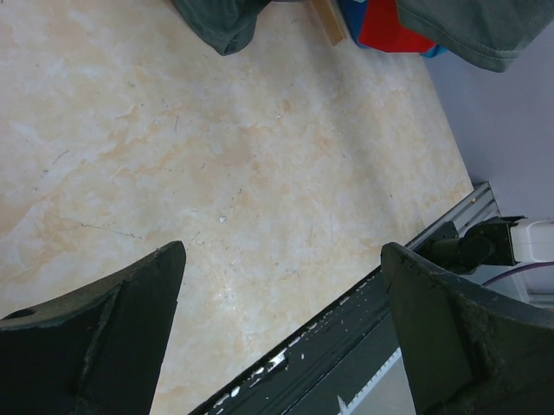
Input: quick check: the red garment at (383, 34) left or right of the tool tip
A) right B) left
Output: A
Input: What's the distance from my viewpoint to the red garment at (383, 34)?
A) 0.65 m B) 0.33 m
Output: B
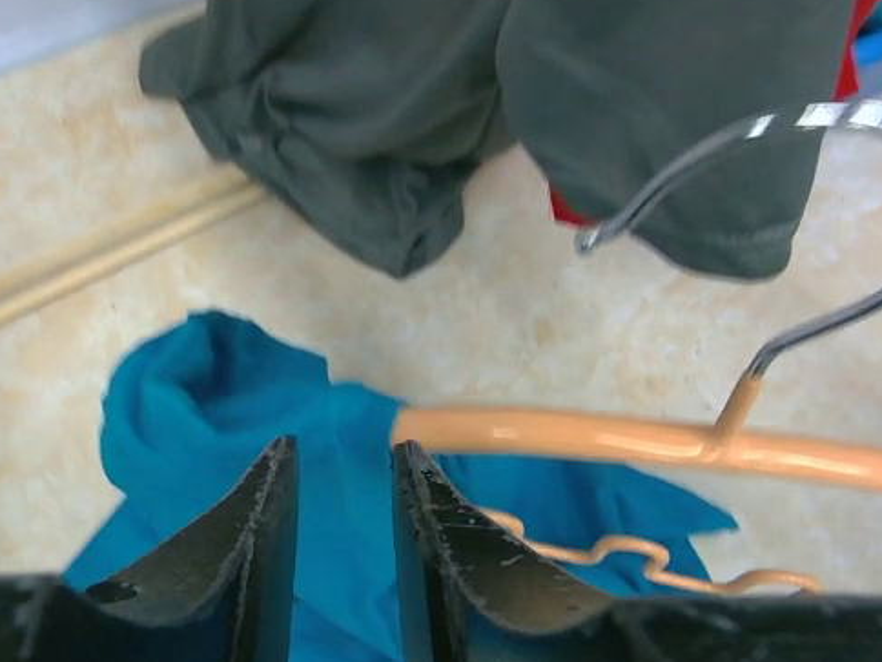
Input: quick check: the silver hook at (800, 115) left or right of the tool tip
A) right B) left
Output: A
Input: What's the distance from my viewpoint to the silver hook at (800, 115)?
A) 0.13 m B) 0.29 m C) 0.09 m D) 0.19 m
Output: D
